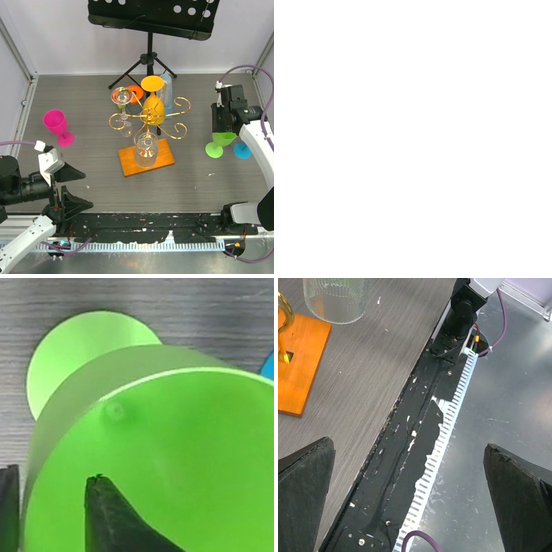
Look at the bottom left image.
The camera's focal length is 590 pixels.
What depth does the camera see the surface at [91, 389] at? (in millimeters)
The depth is 148 millimeters.
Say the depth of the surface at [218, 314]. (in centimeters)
The camera is 30.8 centimeters from the surface at [218, 314].
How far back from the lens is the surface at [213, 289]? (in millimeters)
305 millimeters.
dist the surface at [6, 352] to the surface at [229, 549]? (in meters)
That's roughly 0.162 meters.
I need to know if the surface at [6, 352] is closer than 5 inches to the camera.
no
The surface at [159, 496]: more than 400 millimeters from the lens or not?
no
